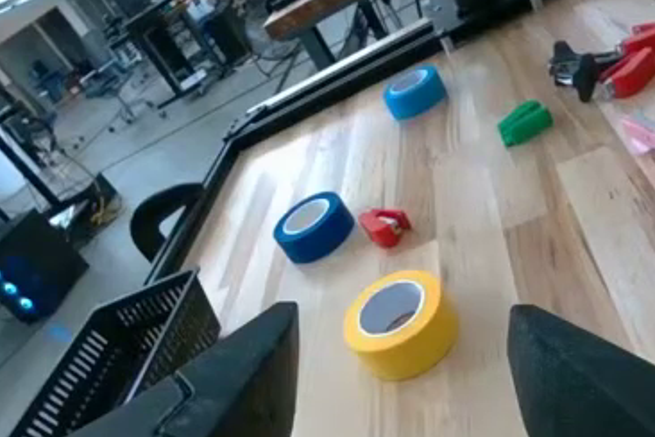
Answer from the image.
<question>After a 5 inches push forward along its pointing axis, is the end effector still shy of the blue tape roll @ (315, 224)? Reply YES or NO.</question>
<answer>YES</answer>
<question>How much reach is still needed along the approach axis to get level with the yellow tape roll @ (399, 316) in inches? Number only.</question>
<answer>7</answer>
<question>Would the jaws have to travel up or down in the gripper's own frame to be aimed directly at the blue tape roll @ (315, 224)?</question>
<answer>down</answer>
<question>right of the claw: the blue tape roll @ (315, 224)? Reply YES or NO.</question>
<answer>NO</answer>
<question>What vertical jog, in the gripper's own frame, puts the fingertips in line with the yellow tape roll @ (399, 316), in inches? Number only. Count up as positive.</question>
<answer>-4</answer>
